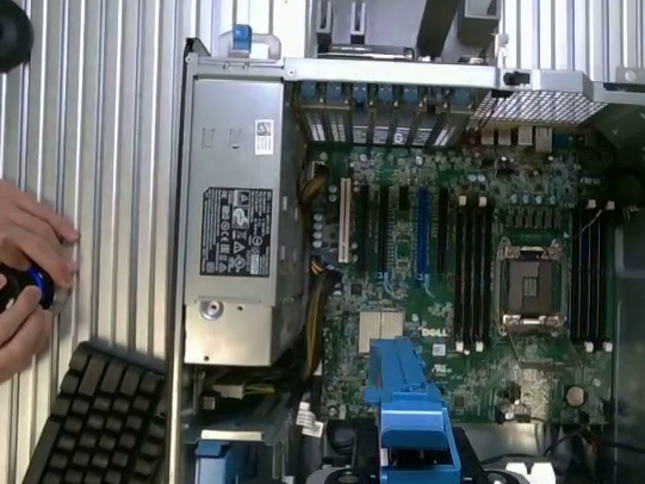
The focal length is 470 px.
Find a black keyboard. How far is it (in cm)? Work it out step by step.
Location: (90, 447)
Edge pixels: (41, 435), (155, 478)
Size in pixels = √((155 - 41)² + (478 - 435)²) = 122 px
Real size ≈ 12.1 cm
Distance from the camera = focal length · real size / size in pixels = 470 · 12.1 / 122 = 46.6 cm
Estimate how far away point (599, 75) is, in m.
0.524
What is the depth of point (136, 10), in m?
0.508
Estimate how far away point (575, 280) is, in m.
0.494
